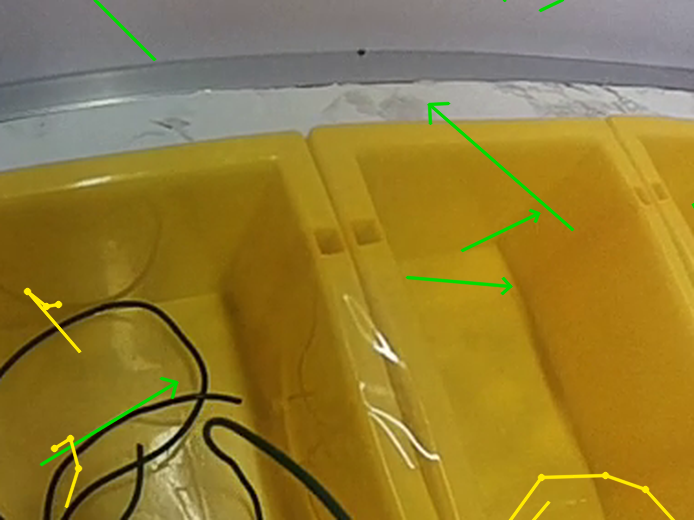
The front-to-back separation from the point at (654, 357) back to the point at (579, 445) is 36 millimetres.
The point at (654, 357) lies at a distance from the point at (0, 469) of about 219 millimetres.
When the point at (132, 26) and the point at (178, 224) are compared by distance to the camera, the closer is the point at (178, 224).
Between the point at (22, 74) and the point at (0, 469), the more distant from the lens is the point at (22, 74).
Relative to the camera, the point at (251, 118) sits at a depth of 262 millimetres.
